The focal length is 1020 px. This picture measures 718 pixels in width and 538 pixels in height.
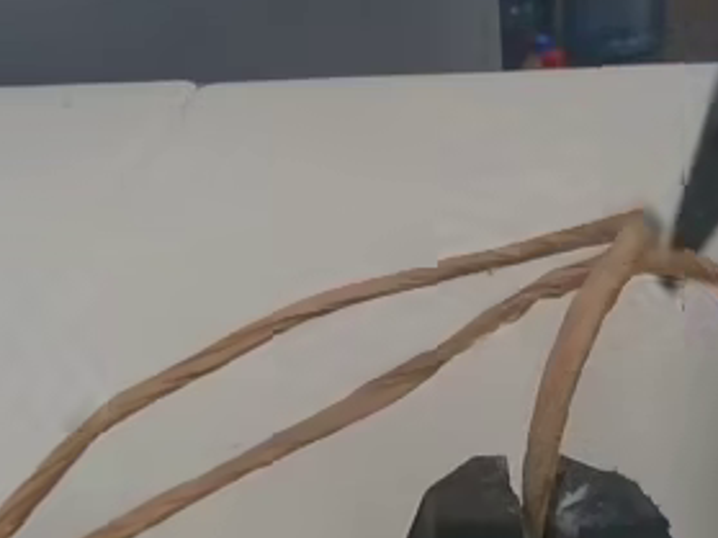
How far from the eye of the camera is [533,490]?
0.084 metres

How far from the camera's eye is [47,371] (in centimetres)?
37.4

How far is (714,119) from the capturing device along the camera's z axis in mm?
160

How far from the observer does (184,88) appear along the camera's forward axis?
618 millimetres
